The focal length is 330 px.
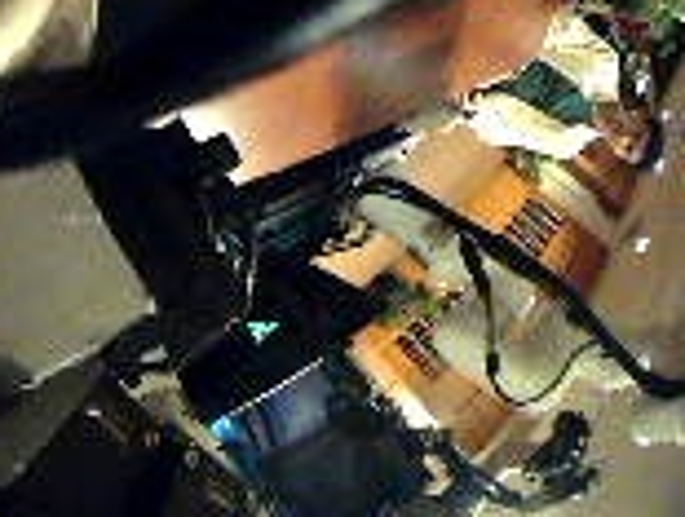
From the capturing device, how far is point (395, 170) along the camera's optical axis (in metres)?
0.580

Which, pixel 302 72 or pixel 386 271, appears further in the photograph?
pixel 386 271

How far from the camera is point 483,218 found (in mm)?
5636

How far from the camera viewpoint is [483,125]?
1.147m

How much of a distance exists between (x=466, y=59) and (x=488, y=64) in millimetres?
105

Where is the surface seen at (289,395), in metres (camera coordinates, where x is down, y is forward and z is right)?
(0.346, 0.852, -0.112)

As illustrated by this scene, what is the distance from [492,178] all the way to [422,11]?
631.6 centimetres

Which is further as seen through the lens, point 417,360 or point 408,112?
point 417,360

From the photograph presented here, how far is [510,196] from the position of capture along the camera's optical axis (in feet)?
19.199

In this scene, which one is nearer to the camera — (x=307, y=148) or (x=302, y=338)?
(x=307, y=148)

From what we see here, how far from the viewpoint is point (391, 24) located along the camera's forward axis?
23.5 cm

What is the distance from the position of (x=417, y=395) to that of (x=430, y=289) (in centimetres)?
153.3

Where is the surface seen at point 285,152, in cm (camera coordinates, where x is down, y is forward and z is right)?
(-8.5, 26.4, -4.5)

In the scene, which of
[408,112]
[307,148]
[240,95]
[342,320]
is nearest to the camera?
[240,95]

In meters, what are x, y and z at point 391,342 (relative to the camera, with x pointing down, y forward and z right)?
(1.246, 5.258, 0.736)

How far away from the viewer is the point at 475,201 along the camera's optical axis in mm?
5729

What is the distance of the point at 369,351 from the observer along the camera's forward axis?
17.150 ft

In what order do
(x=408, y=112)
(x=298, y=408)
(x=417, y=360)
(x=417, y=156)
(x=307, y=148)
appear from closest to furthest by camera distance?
(x=307, y=148) < (x=408, y=112) < (x=298, y=408) < (x=417, y=156) < (x=417, y=360)

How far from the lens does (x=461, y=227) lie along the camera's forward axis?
540 mm

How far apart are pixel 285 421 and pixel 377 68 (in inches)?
31.71

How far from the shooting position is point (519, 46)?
21.18 inches

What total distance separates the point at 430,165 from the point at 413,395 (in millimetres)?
3322

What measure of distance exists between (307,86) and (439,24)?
7.07 inches
